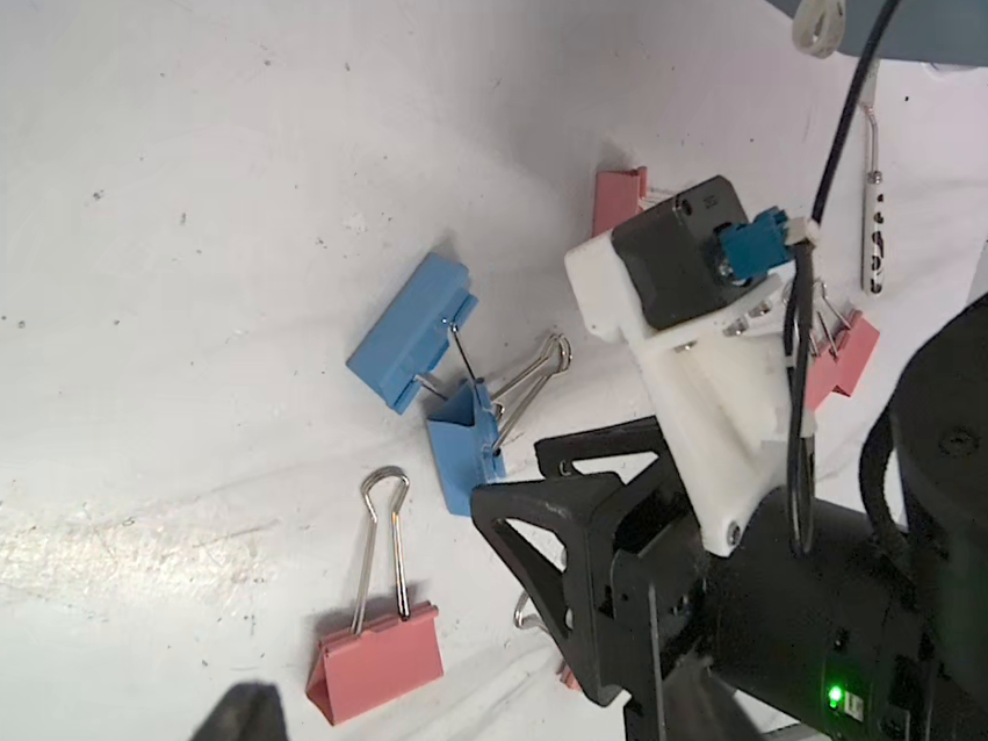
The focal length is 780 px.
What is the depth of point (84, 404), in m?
0.220
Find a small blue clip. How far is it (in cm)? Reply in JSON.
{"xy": [404, 347], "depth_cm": 27.5}
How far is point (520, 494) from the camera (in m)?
0.264
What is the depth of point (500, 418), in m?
0.333
